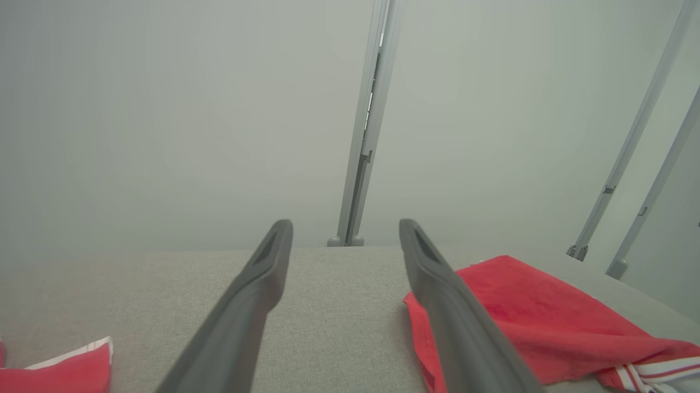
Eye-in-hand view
Point <573, 81> appears at a camera distance of 81.1 cm.
Point <152, 192> appears at a camera distance of 59.6 cm.
Measured point to point, point <573, 81> and point <242, 350> are 110.7 cm apart.
From the camera's viewpoint, the closer of point <80, 260> and point <417, 204> is point <80, 260>.
